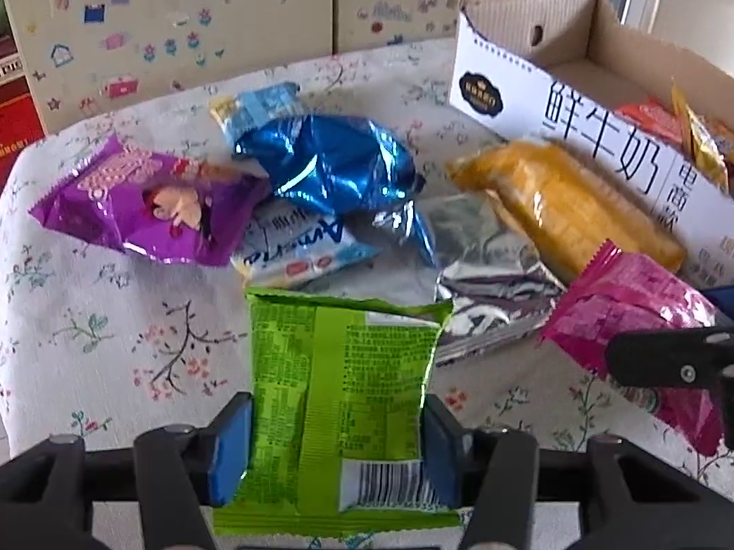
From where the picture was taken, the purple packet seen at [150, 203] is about twenty-four centimetres away.
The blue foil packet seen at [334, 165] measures five centimetres across.
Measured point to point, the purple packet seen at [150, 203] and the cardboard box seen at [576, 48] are forty centimetres apart.
